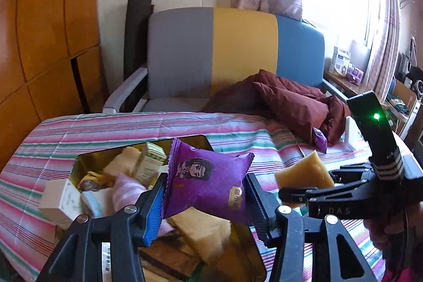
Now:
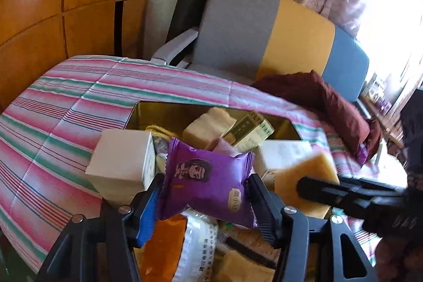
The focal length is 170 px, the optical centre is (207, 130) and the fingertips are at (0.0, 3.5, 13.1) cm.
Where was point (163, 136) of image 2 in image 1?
[92, 178]
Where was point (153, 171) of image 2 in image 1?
[78, 203]
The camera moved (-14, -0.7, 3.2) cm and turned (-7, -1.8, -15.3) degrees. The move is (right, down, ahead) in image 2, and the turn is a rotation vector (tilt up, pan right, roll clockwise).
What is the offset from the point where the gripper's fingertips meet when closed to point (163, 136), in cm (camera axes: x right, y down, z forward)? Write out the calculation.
Match in image 1: (92, 178)
Lens distortion: too large to triangulate
Depth by eye ≈ 20.5 cm
Right of the camera ≈ -5.5 cm
Down from the camera ≈ 0.8 cm
From the fingertips = (right, down, depth) − fingertips = (-5.5, 0.8, 20.5) − (0.0, 3.5, 13.1) = (-5.5, -2.7, 7.4) cm
Would the fingertips close on that exact spot? no
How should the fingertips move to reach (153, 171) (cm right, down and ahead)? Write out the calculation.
Match in image 1: (78, 203)
Lens distortion: too large to triangulate
Depth by eye ≈ 14.6 cm
Right of the camera ≈ -4.9 cm
Down from the camera ≈ 3.7 cm
From the fingertips = (right, down, depth) − fingertips = (-4.9, 3.7, 14.6) − (0.0, 3.5, 13.1) = (-4.9, 0.2, 1.5) cm
Would the fingertips close on that exact spot? maybe
